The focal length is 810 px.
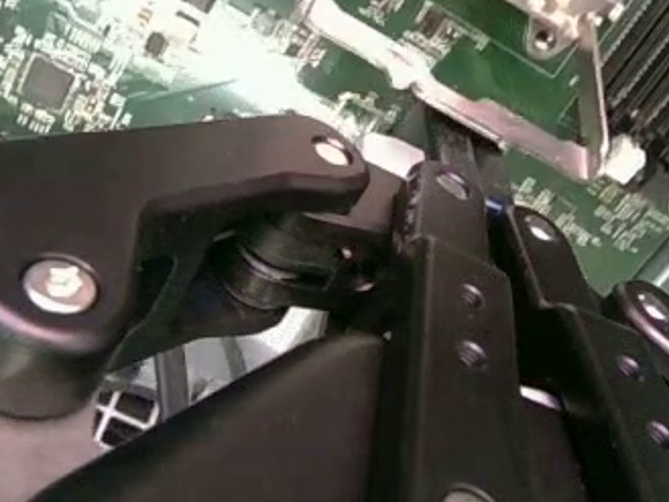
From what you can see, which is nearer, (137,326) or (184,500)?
(184,500)

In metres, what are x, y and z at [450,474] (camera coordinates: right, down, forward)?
(0.010, 0.018, 0.067)

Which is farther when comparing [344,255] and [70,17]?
[70,17]

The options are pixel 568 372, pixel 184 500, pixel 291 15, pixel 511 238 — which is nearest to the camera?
pixel 184 500

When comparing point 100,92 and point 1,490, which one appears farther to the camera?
point 100,92

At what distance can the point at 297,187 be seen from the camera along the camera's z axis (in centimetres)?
10.4

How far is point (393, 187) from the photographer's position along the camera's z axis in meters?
0.128

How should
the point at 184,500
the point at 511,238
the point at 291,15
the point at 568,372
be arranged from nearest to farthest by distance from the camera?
the point at 184,500 → the point at 568,372 → the point at 511,238 → the point at 291,15

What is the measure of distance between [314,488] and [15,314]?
28mm

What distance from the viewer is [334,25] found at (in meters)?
0.195

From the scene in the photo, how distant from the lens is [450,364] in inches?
3.14

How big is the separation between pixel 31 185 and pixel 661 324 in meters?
0.086

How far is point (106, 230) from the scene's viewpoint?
79 mm

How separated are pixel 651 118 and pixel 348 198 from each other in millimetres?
121

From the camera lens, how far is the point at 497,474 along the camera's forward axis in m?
0.069

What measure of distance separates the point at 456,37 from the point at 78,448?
15.1 centimetres

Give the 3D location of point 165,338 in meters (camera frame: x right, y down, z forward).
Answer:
(-0.021, 0.011, 0.106)

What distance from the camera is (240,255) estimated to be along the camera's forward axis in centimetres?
11.1

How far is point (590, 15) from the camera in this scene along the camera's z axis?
186 millimetres

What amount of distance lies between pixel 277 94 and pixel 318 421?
0.468ft

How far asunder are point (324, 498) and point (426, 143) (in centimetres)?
9.0

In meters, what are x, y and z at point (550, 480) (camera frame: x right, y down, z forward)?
(0.022, 0.023, 0.082)

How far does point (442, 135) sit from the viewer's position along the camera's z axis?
147 millimetres
